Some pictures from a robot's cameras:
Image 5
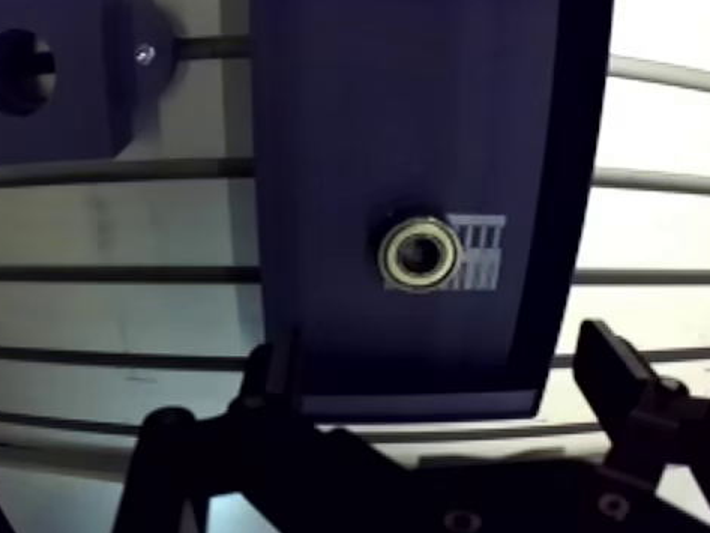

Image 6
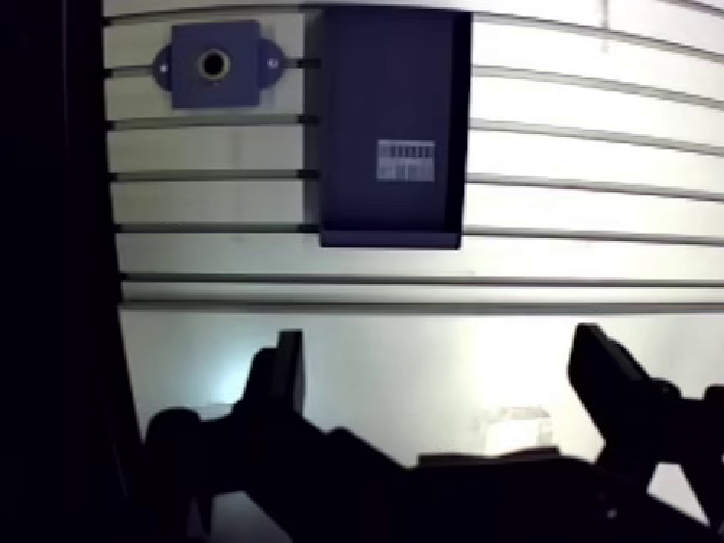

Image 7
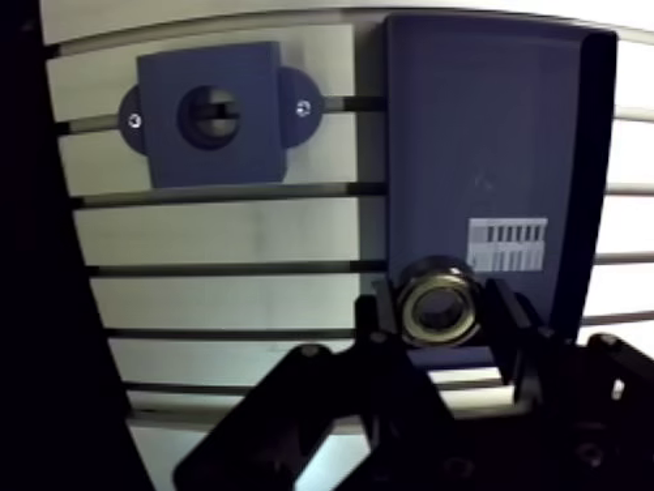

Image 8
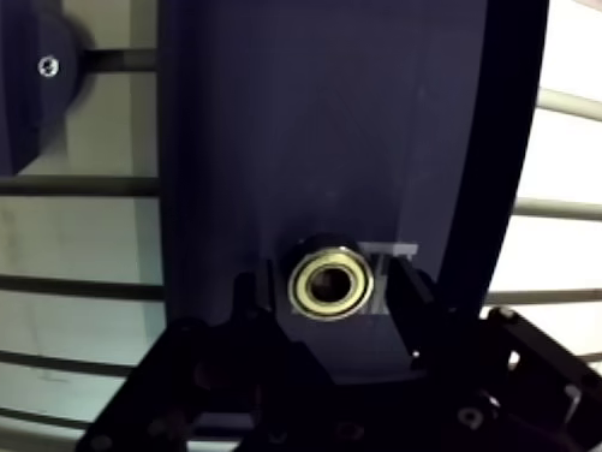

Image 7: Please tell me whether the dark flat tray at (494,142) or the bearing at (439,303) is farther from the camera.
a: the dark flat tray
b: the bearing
a
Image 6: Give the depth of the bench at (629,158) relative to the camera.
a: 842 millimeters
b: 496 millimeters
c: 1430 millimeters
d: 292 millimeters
b
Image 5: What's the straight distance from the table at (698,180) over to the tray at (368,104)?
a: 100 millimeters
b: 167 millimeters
b
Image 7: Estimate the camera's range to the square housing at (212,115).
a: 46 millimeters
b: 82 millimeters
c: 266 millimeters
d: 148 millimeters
c
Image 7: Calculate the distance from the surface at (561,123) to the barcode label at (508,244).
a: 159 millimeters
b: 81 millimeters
b
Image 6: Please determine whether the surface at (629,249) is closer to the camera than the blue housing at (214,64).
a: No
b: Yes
a
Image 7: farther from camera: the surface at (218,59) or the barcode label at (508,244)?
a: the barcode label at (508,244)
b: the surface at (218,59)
a
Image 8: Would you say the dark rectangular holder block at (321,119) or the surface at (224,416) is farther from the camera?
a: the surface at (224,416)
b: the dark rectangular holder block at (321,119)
a
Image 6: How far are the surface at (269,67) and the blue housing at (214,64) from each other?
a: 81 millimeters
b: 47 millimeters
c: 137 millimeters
b
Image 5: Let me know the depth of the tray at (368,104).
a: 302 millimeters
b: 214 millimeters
b
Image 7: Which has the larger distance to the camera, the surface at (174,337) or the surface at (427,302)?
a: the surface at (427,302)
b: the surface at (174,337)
b
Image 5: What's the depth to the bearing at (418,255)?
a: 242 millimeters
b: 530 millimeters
a
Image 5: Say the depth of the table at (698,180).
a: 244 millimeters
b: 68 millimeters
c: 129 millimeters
a
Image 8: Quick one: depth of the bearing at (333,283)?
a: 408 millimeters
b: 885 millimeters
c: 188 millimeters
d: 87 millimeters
c
